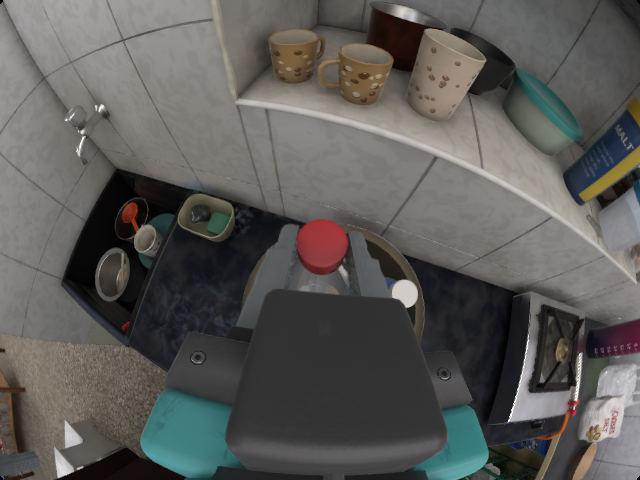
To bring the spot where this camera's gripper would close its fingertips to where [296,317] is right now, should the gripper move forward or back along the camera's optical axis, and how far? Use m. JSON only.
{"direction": "back", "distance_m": 0.126}

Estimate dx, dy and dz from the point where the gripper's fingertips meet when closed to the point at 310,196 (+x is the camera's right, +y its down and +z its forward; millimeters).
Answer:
(-18, -73, 232)

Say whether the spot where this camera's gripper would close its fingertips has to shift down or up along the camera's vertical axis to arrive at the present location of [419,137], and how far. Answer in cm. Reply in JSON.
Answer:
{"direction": "up", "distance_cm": 11.1}

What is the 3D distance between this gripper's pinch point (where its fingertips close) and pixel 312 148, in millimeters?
167

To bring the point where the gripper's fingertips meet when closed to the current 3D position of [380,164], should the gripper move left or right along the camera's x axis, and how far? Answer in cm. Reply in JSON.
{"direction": "right", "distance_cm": 7.2}

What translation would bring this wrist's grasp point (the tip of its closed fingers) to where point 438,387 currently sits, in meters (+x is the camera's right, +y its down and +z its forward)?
(0.030, 0.040, -0.119)

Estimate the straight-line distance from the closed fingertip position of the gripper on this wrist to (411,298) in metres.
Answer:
0.148

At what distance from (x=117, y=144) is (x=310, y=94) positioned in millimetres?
524

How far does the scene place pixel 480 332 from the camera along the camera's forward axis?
43.1 cm

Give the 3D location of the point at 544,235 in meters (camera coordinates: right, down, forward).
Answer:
(0.347, -0.007, 0.254)

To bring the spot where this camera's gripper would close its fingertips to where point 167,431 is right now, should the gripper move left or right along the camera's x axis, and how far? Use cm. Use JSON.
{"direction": "left", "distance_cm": 3.4}

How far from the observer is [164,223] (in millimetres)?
610

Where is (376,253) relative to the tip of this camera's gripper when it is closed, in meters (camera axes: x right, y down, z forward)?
(0.099, 0.025, 0.248)

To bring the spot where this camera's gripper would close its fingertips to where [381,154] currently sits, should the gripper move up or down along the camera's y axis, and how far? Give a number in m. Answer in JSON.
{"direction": "up", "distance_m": 0.099}

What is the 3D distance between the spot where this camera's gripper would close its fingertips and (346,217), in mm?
267

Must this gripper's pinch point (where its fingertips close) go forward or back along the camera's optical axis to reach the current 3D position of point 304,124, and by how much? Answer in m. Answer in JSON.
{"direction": "forward", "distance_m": 0.085}

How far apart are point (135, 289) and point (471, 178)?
84.1cm

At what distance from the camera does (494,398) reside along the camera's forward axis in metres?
0.370

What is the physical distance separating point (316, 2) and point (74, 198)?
78.4cm

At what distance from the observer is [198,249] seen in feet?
1.547
